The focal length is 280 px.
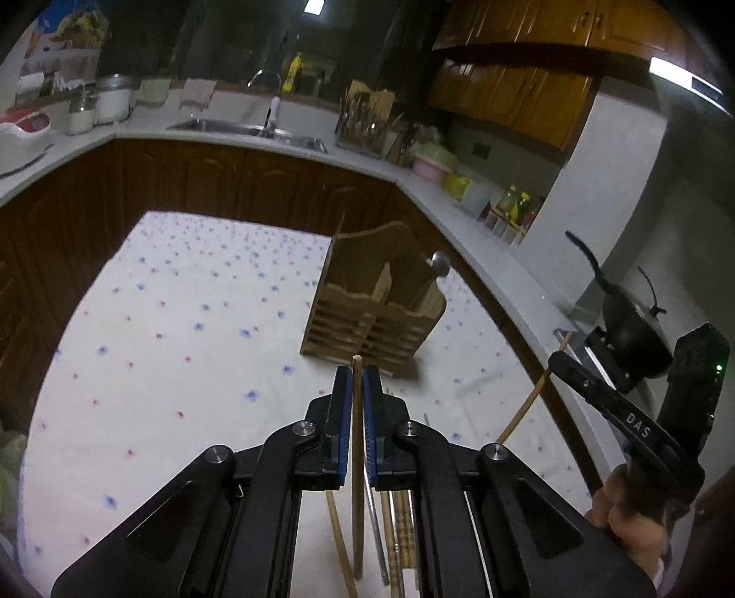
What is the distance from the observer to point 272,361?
0.338 meters

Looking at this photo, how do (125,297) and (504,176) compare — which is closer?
(125,297)

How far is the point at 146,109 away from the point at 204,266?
167.3 centimetres

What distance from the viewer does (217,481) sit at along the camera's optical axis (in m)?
0.052

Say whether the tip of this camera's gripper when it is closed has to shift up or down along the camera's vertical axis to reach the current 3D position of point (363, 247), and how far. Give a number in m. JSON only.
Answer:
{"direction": "up", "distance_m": 0.100}

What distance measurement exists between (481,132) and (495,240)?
3.154ft

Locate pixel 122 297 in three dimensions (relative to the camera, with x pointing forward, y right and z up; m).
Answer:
(0.304, -0.328, 0.007)

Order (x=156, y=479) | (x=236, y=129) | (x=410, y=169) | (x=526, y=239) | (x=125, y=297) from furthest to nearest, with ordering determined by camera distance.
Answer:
1. (x=410, y=169)
2. (x=236, y=129)
3. (x=526, y=239)
4. (x=125, y=297)
5. (x=156, y=479)

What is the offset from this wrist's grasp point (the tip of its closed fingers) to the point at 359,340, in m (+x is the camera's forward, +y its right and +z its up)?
(0.214, 0.007, -0.011)

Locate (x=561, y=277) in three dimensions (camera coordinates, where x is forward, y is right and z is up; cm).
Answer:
(75.3, 68.4, 8.2)

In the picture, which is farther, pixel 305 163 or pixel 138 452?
pixel 305 163

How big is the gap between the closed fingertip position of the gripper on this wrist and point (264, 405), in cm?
20.1

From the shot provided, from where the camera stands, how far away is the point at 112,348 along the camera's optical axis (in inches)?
9.69

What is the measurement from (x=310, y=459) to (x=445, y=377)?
38.8 cm

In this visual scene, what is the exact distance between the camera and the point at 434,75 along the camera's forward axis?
1.459 m

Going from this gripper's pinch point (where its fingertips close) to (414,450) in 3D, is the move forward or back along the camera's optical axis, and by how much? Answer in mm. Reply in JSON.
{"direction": "back", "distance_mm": 63}

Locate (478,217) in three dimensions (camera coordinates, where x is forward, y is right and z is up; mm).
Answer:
(1173, 573, 387)

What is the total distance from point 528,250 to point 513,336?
0.487m

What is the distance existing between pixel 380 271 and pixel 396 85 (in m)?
1.838

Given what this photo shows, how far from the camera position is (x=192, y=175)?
105.0cm

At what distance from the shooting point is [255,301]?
1.332ft

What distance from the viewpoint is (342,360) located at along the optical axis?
1.217 ft

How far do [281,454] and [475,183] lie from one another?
1.293 metres

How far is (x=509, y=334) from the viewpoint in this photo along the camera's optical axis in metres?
0.603

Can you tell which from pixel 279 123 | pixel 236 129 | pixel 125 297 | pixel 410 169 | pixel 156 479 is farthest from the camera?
pixel 410 169

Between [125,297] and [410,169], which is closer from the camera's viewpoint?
[125,297]

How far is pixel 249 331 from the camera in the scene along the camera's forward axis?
35.9 centimetres
